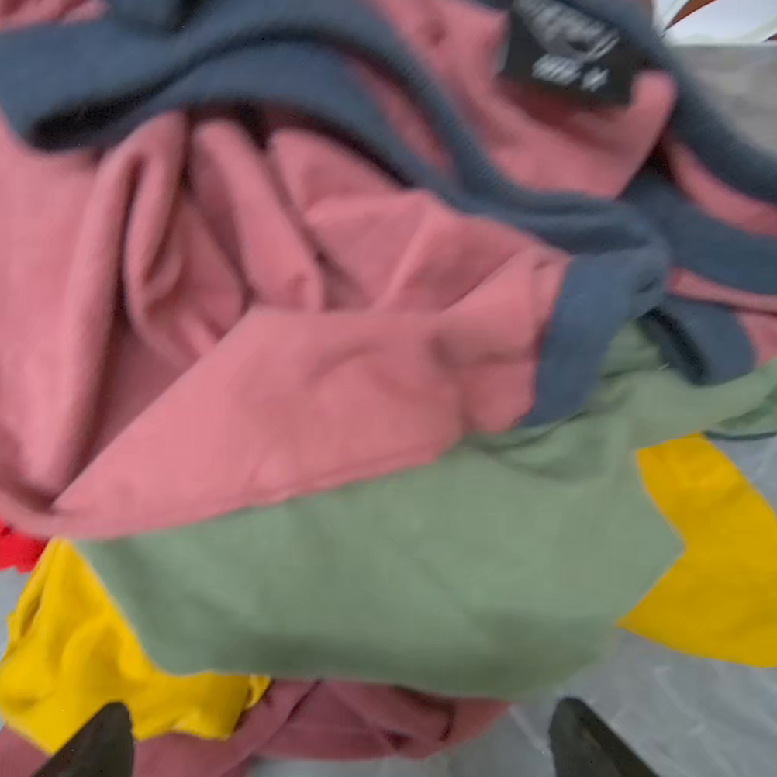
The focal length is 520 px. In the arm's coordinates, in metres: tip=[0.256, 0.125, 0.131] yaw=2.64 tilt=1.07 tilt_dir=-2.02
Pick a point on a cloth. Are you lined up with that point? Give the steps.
Cloth: pixel (111, 661)
Going straight down, the gripper lands at: (357, 767)
Error right in the picture ≈ -0.079 m
Error up in the picture ≈ 0.026 m
Picture right, in the arm's axes = (cos(yaw), sin(yaw)) = (cos(2.64), sin(2.64)) = (-0.877, 0.481)
Picture up, in the arm's axes = (-sin(yaw), cos(yaw)) = (-0.481, -0.877)
Move = error right × picture right + error up × picture up = -0.079 × (-0.877, 0.481) + 0.026 × (-0.481, -0.877) = (0.057, -0.061) m
New position = tip + move = (0.256, 0.125) + (0.057, -0.061) = (0.313, 0.064) m
Length of the move = √(0.057² + (-0.061)²) = 0.083 m
Lined up (within 0.02 m)? 0.083 ≥ 0.02, so no
